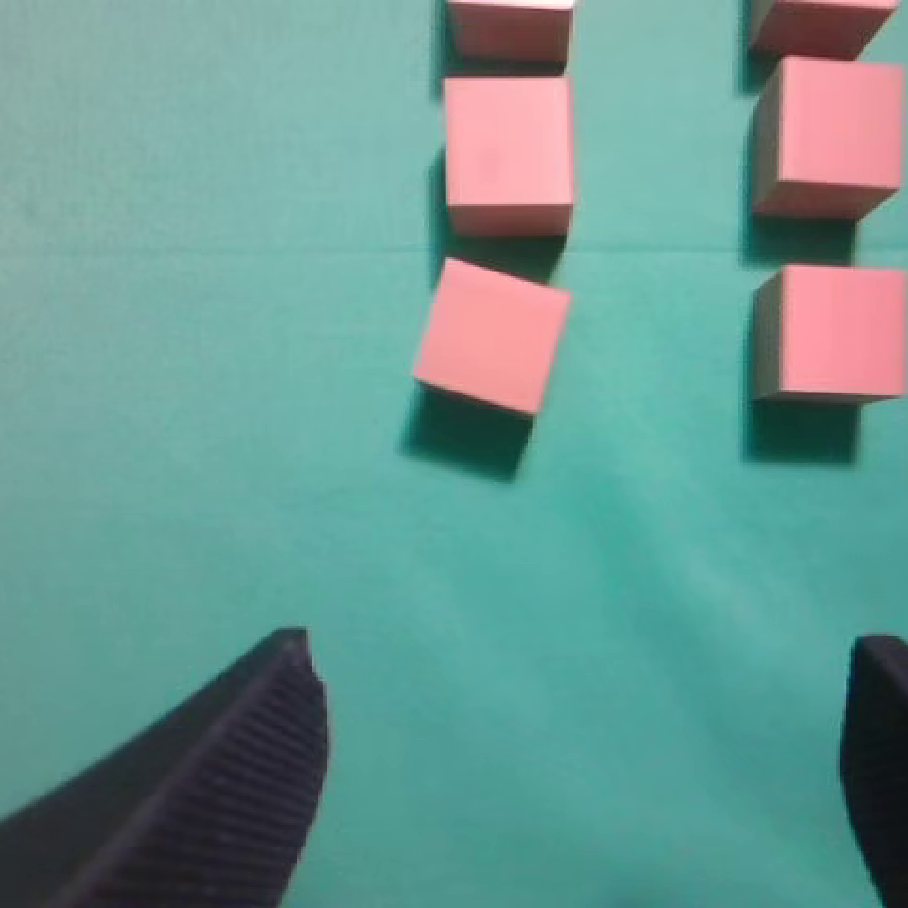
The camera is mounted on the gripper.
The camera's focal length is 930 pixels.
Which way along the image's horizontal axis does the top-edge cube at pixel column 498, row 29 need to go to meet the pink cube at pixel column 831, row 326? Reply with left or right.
right

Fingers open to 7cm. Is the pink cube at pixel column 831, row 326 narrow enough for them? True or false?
true

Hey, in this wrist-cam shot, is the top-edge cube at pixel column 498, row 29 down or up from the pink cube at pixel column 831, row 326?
up

